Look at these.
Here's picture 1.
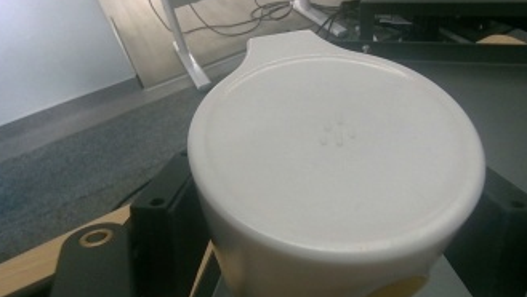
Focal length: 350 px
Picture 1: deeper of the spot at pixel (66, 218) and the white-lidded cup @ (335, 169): the spot at pixel (66, 218)
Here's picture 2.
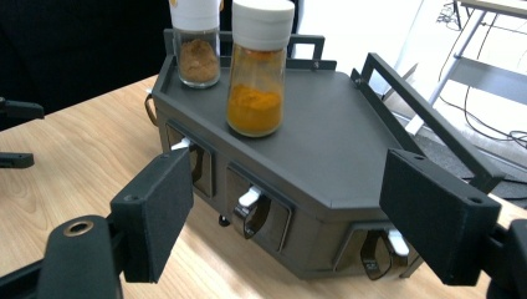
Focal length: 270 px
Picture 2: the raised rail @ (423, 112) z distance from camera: 269 mm
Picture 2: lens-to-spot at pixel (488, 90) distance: 1570 mm
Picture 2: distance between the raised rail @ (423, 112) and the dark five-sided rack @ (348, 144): 78 mm
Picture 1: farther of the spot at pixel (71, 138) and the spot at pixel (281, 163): the spot at pixel (71, 138)
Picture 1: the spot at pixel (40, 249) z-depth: 402 mm
